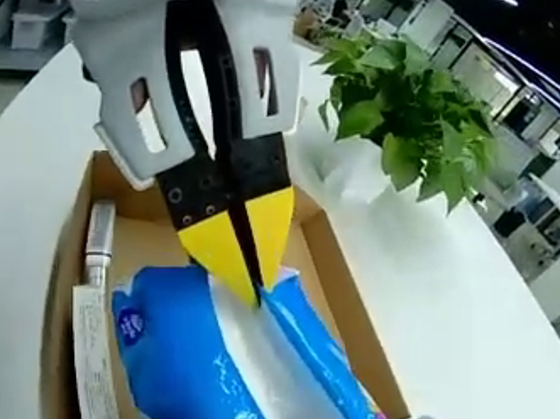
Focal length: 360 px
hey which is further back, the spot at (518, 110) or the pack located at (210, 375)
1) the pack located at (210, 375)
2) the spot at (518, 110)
2
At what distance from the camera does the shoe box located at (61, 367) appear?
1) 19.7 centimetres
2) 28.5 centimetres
1
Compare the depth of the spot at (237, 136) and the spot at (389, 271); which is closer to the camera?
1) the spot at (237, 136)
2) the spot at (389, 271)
1
